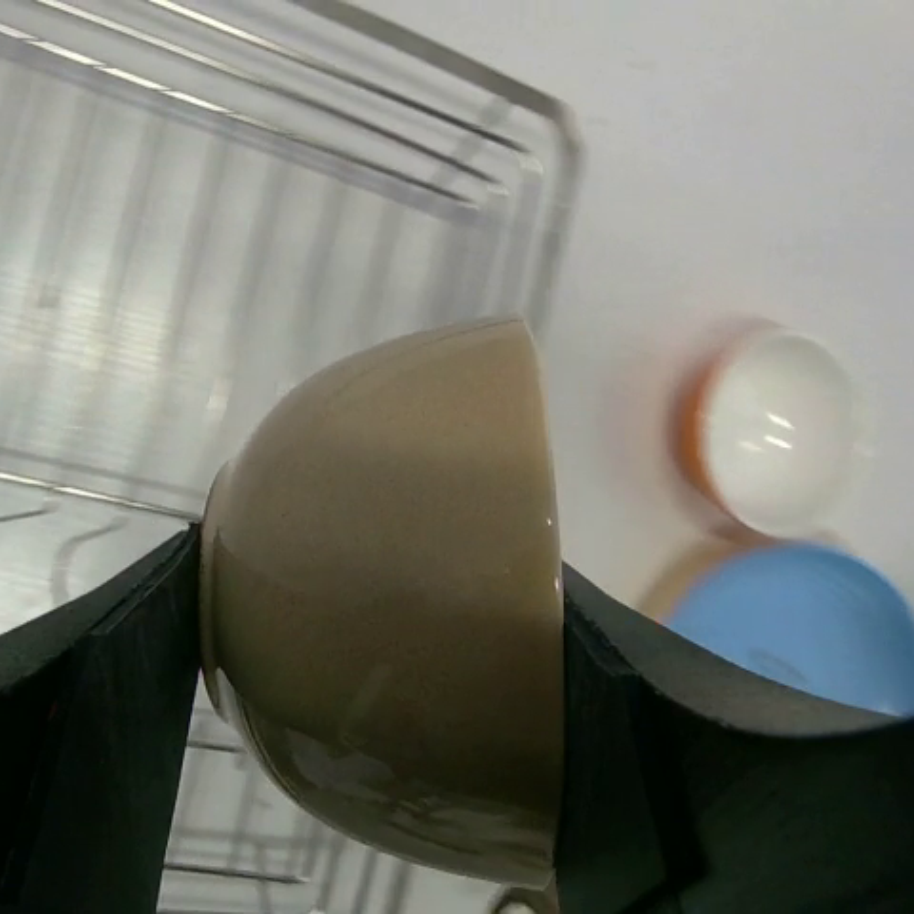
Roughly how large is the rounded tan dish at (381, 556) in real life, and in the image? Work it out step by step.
Actual span ≈ 8.4 cm
Edges: (374, 348), (388, 849)
Span in the image = sqrt((388 - 374)^2 + (849 - 348)^2) = 501 px
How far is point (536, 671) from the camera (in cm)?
10.6
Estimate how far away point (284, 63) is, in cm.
39.0
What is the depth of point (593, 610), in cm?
10.4
